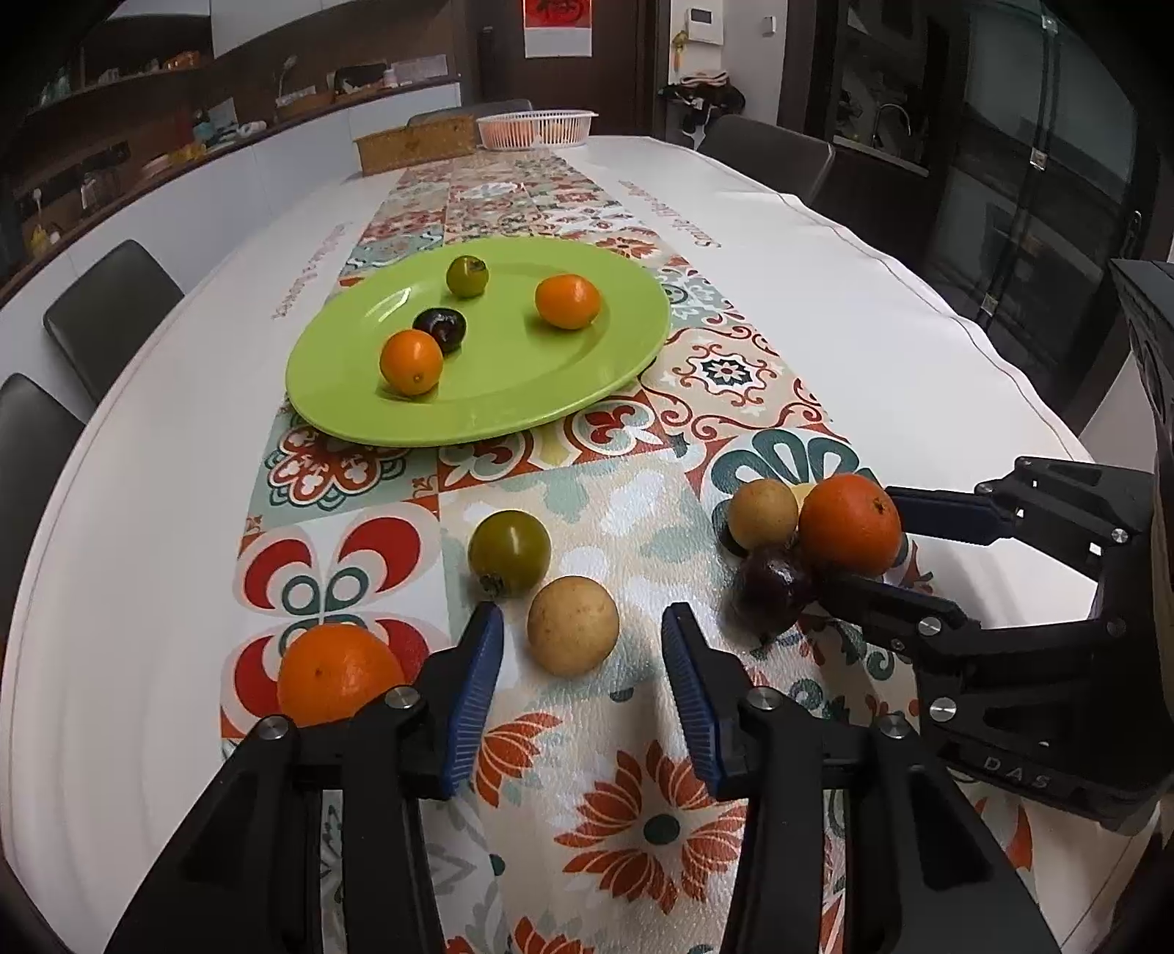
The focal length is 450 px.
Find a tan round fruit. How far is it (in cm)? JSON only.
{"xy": [572, 624], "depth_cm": 11.8}
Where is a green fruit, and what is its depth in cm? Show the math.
Position in the image: (511, 544)
Opposite edges: (471, 571), (546, 534)
Size in pixels = √((546 - 471)² + (571 - 534)²) = 84 px
True size ≈ 2.6 cm
Distance = focal length × true size / size in pixels = 450 × 2.6 / 84 = 13.9 cm
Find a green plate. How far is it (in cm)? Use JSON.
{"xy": [519, 372], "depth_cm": 21.5}
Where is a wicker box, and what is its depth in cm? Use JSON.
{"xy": [450, 137], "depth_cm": 68.5}
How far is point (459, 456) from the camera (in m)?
0.187
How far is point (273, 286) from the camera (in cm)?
34.1
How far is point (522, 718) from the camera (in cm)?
12.3
